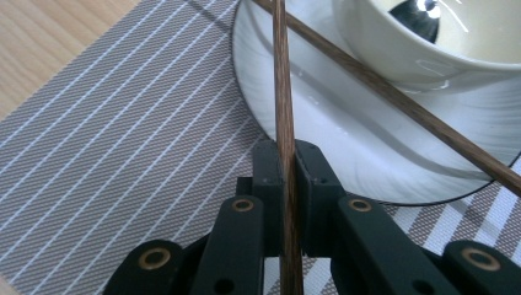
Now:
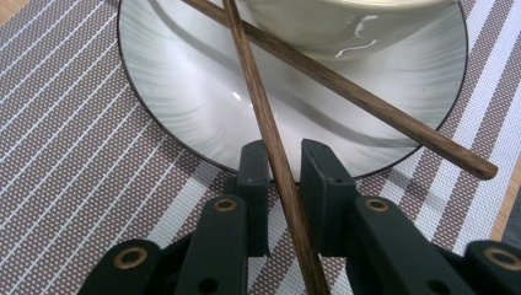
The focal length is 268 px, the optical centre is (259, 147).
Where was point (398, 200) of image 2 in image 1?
[457, 224]
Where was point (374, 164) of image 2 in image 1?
[447, 191]
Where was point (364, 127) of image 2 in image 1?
[434, 155]
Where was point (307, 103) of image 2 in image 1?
[383, 128]
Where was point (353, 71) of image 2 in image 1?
[425, 103]
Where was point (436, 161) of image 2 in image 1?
[494, 192]
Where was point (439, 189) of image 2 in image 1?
[495, 218]
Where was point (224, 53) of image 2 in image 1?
[310, 74]
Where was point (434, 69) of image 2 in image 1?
[505, 109]
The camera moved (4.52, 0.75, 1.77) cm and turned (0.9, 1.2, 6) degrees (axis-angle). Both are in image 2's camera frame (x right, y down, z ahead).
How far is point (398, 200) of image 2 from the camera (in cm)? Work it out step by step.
In image 1: (457, 224)
Lens distortion: small
Corrected for the turn = (457, 224) rotated by (-0.9, -1.2, -6) degrees = (456, 207)
Shift in x = 456 - 398 = 58 px
Pixels from centre = 456 - 259 = 197 px
Depth = (focal length * move right - pixels from centre * move ahead) / shift = (268 * 4.52 - 197 * 1.77) / 58 = (1211.36 - 348.69) / 58 = 862.67 / 58 = 14.9 cm
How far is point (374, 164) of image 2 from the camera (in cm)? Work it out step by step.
In image 1: (447, 191)
Lens distortion: small
Corrected for the turn = (447, 191) rotated by (-0.9, -1.2, -6) degrees = (443, 175)
Shift in x = 443 - 374 = 69 px
Pixels from centre = 443 - 259 = 184 px
Depth = (focal length * move right - pixels from centre * move ahead) / shift = (268 * 4.52 - 184 * 1.77) / 69 = (1211.36 - 325.68) / 69 = 885.68 / 69 = 12.8 cm
